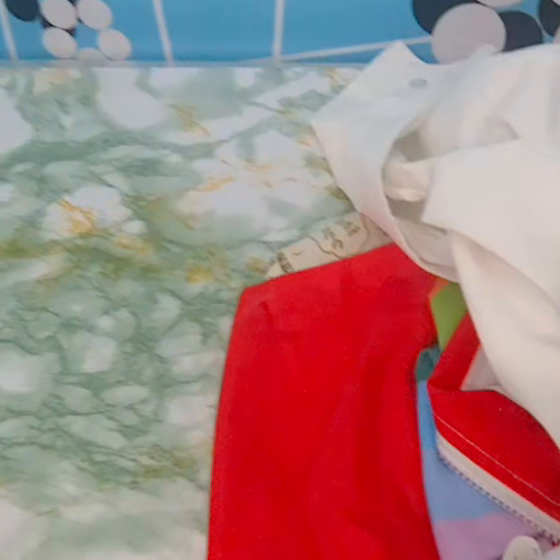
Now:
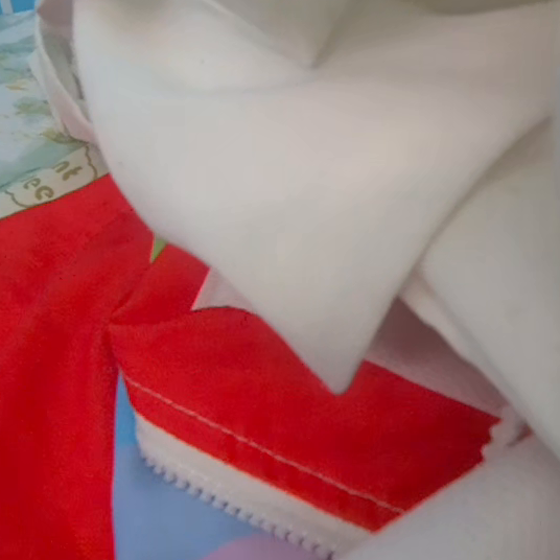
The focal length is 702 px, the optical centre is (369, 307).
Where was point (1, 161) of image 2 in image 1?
[300, 206]
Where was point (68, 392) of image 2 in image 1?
[389, 407]
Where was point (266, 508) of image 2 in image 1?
[511, 501]
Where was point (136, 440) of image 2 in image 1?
[438, 448]
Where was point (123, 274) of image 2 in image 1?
[412, 337]
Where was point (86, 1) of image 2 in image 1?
[470, 254]
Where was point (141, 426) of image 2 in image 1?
[442, 443]
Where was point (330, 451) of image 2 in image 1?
[546, 482]
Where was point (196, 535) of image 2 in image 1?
[473, 506]
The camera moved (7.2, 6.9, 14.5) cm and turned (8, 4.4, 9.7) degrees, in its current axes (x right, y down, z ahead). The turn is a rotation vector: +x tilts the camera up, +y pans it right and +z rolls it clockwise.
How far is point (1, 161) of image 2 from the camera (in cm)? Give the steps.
In image 1: (300, 206)
Lens distortion: small, but non-square pixels can throw off triangulation
Estimated depth ≈ 29.0 cm
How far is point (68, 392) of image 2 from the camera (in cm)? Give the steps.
In image 1: (389, 407)
Lens distortion: small, but non-square pixels can throw off triangulation
Estimated depth ≈ 17.8 cm
